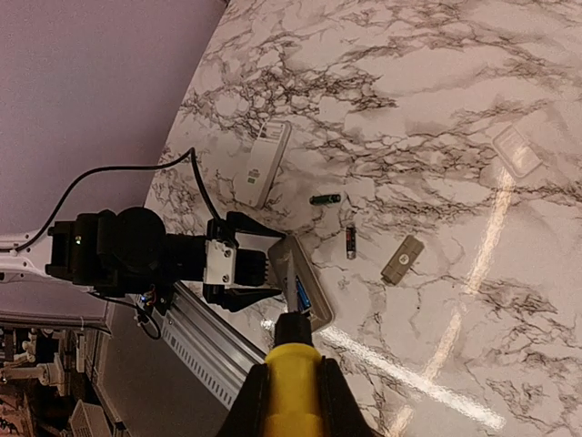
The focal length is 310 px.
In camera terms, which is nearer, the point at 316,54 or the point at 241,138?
the point at 316,54

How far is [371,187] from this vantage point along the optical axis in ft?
1.234

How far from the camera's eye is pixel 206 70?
67.8cm

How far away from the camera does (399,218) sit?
0.347 metres

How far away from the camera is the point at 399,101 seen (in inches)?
14.56

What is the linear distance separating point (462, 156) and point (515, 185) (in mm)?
70

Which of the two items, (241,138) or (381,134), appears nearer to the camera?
(381,134)

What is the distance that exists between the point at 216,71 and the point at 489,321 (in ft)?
2.245

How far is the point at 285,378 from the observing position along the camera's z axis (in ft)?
0.266

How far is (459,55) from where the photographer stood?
32.4 cm

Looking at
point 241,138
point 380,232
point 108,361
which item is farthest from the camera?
point 108,361

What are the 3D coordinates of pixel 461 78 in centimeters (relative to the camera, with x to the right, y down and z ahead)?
(21.9, -17.0, 32.0)

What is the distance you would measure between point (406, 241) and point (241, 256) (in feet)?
0.598

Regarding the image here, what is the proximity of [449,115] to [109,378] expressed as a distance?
3.313 feet

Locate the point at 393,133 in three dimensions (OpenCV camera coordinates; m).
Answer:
(0.137, -0.104, 0.369)

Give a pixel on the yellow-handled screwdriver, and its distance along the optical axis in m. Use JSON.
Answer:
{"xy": [293, 369], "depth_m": 0.084}

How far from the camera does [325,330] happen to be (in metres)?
0.377

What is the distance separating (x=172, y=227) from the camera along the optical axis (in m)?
0.633
